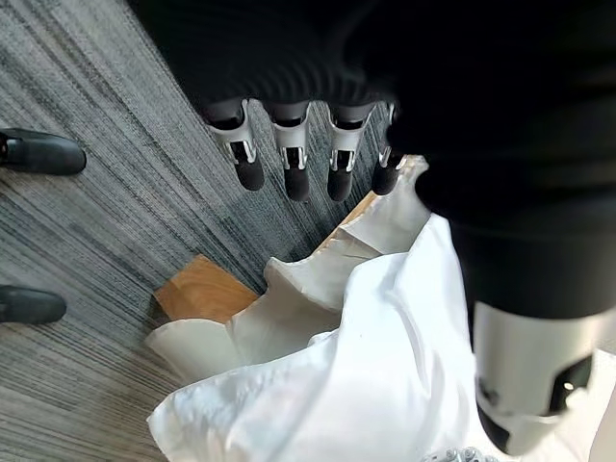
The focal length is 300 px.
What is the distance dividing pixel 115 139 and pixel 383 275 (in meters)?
0.48

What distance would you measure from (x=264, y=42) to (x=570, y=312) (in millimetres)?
88

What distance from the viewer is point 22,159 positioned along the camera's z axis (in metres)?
0.42

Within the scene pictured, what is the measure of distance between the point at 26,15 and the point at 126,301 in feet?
1.51

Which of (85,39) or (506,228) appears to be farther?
(85,39)

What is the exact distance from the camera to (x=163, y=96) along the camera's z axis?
52.1 cm

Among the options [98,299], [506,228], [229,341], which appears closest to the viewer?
[506,228]

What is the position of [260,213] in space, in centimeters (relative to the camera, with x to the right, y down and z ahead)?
(-13.0, -8.4, 71.2)

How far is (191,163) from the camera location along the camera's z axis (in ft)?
1.91

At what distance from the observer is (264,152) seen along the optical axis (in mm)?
673

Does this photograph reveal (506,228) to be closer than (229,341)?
Yes

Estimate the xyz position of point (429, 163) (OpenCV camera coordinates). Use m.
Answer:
(0.027, -0.020, 0.070)

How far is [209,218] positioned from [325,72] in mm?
606

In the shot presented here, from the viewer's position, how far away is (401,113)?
6.7cm

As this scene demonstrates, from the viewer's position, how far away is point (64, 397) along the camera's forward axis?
560mm

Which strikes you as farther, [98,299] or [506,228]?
[98,299]

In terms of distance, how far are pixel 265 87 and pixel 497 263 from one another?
0.07m

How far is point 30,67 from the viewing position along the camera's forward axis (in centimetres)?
41.3

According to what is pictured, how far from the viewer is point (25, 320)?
0.49 m

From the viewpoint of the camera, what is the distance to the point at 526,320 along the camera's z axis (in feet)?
0.22

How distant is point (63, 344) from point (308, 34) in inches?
27.02

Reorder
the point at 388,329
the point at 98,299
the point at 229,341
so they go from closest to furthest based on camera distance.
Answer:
the point at 388,329
the point at 229,341
the point at 98,299

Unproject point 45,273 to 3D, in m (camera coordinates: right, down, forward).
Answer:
(-0.445, 0.041, 0.499)
